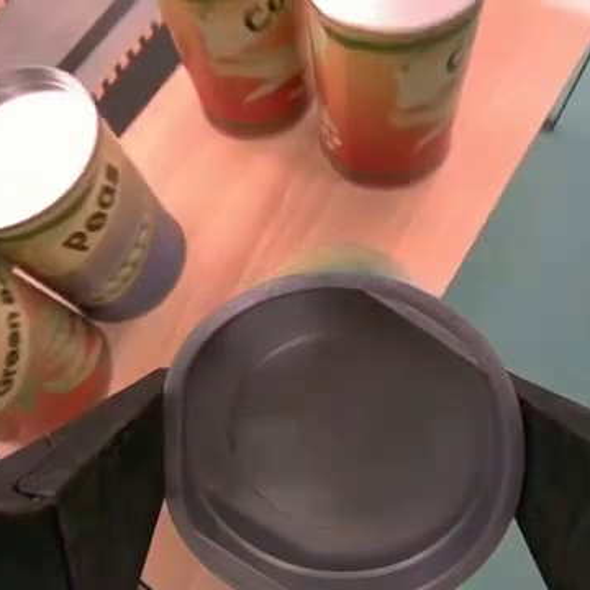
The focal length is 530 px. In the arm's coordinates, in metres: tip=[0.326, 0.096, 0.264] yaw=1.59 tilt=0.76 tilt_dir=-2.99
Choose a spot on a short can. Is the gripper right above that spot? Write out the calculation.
Short can: at (389, 43)
Going straight down, the gripper lands at: (332, 392)
Error right in the image ~ 0.022 m
Error up in the image ~ 0.125 m
Image right, in the arm's axes = (cos(yaw), sin(yaw)) = (cos(1.59), sin(1.59)) = (-0.019, 1.000)
Image up, in the arm's axes = (-sin(yaw), cos(yaw)) = (-1.000, -0.019)
Move = error right * image right + error up * image up = 0.022 * (-0.019, 1.000) + 0.125 * (-1.000, -0.019) = (-0.125, 0.020) m
New position = tip + move = (0.326, 0.096) + (-0.125, 0.020) = (0.201, 0.116) m
Length of the move = sqrt((-0.125)**2 + 0.020**2) = 0.127 m
Lined up (within 0.02 m)? 0.127 >= 0.02, so no
